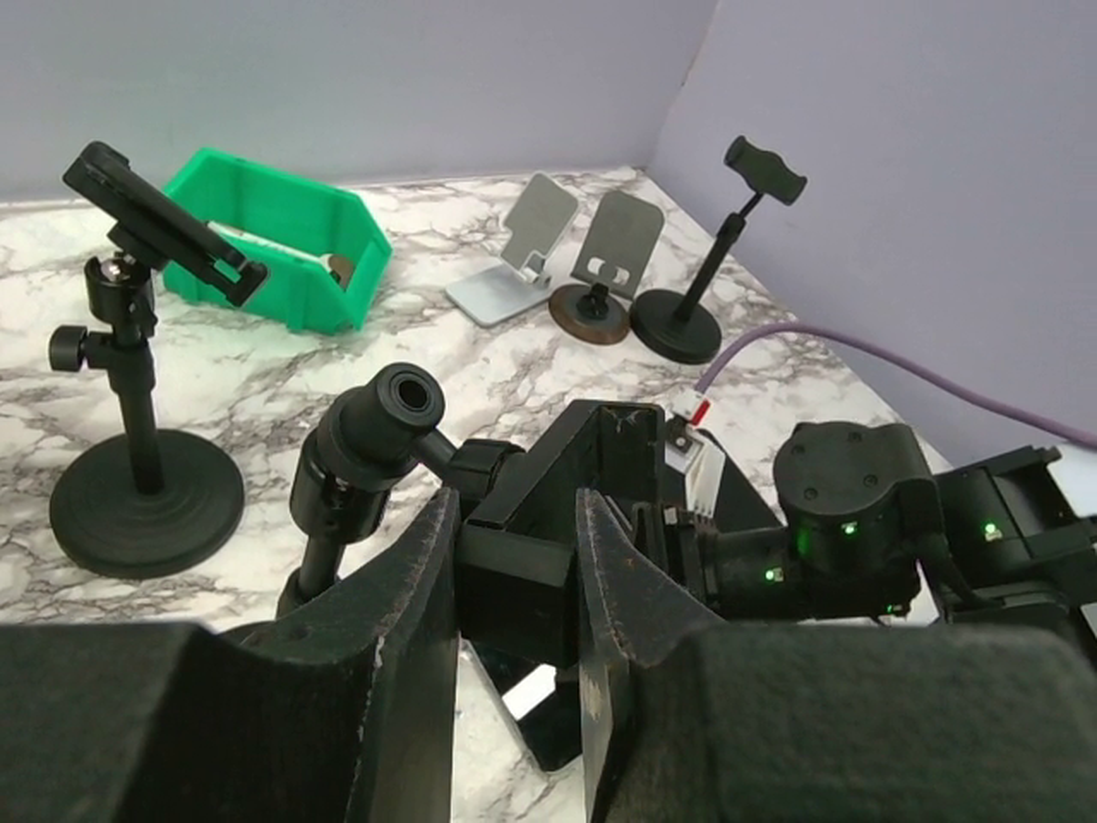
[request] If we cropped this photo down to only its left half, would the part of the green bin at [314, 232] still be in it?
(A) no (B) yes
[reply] (B)
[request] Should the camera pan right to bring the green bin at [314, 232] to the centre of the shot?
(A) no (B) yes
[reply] (A)
